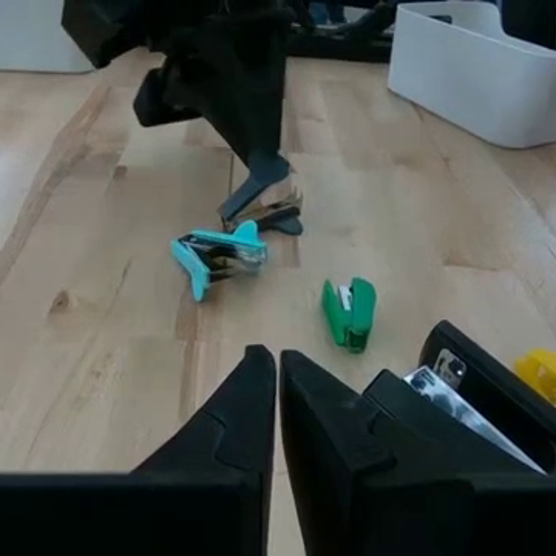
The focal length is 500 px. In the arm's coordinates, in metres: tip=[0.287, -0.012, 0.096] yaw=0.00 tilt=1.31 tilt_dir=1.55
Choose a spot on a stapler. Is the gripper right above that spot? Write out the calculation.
Stapler: pixel (215, 255)
Where the gripper would land: (248, 535)
Offset right in the image ≈ -0.016 m
Offset up in the image ≈ 0.136 m
Image right, in the arm's axes = (cos(yaw), sin(yaw)) = (cos(0.00), sin(0.00)) = (1.000, 0.000)
Image up, in the arm's axes = (-sin(yaw), cos(yaw)) = (0.000, 1.000)
Move = offset right × image right + offset up × image up = -0.016 × (1.000, 0.000) + 0.136 × (0.000, 1.000) = (-0.016, 0.136) m
Target = tip + move = (0.287, -0.012) + (-0.016, 0.136) = (0.271, 0.124) m
Distance to move = √((-0.016)² + 0.136²) = 0.137 m
Lined up (within 0.02 m)? 0.137 ≥ 0.02, so no
